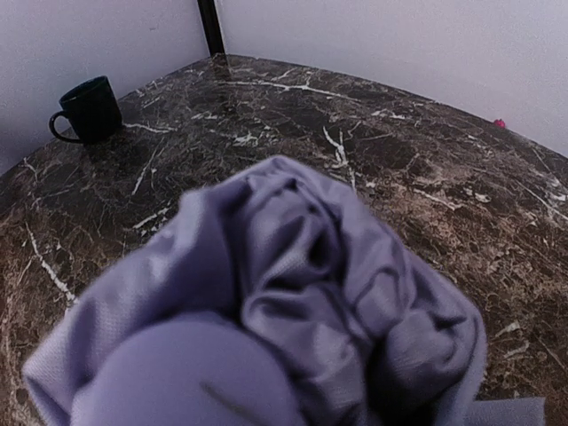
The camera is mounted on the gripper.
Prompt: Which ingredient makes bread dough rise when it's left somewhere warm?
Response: Yeast

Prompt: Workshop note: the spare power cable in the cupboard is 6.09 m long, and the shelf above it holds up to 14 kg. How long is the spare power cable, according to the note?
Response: 6.09 m

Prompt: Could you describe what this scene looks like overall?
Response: A dark mug sits toward the back left of a brown stone-look surface with pale veins, with plain light walls behind it. In the foreground is a bunched-up piece of purple-grey fabric, next to a smooth rounded shape of a similar colour. A small pink thing is also visible near the right edge of the surface.

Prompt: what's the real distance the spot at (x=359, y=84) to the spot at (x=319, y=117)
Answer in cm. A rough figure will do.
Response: approx. 12 cm

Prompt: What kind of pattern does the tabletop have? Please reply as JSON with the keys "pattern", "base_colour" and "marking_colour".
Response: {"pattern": "marbled with veins", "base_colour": "dark brown", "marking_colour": "white"}

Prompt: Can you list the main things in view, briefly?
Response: Mug, crumpled fabric, marbled surface, walls, small pink thing

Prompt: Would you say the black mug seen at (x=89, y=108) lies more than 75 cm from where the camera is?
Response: no

